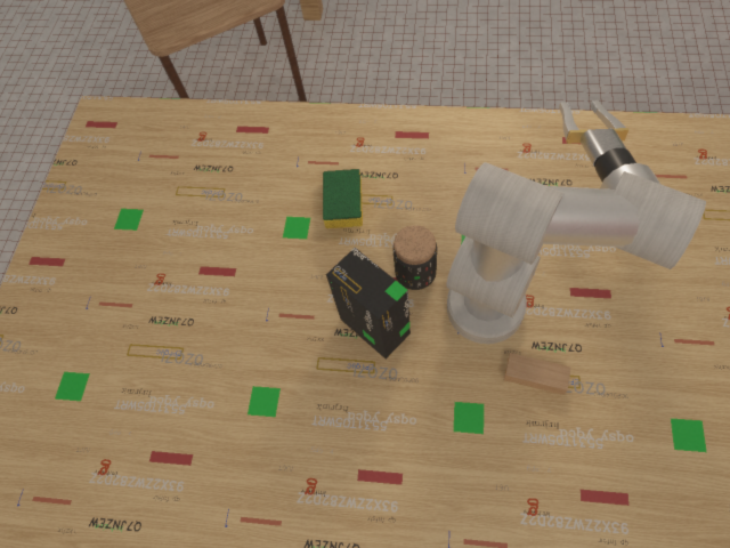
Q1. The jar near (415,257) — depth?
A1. 90.3 cm

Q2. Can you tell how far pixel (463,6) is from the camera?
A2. 238.1 cm

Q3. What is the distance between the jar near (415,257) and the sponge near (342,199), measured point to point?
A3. 21.4 cm

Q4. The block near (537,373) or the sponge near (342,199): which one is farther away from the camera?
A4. The sponge

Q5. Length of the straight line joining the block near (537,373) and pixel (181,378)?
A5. 55.8 cm

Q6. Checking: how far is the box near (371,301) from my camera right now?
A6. 80.7 cm

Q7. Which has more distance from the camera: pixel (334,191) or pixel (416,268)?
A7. Pixel (334,191)

